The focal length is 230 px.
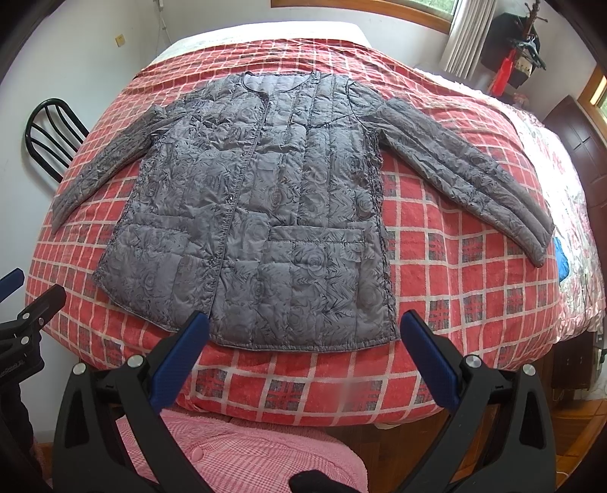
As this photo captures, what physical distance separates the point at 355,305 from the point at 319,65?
617 mm

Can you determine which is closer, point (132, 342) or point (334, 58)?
point (132, 342)

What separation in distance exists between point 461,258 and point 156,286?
1.531ft

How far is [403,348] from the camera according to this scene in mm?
255

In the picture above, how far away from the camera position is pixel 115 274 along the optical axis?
26.6 centimetres

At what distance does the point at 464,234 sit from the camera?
1.105 feet

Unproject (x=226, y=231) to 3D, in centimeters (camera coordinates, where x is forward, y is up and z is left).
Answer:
(29.3, 2.4, 10.1)

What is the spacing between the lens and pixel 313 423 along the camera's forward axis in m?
0.234

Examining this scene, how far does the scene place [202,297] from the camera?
26.0 cm

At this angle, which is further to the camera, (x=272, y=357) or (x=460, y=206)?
(x=460, y=206)

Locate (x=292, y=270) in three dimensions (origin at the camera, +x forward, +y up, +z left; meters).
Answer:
(0.273, -0.024, 0.013)

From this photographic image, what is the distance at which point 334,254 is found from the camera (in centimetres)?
28.0

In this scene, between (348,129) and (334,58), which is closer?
(348,129)

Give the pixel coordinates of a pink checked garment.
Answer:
(242, 455)

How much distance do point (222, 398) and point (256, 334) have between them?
4.14 inches

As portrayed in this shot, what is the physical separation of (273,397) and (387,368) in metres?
0.144

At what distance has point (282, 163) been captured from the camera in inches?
13.01

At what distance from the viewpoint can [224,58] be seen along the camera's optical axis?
1.788 feet
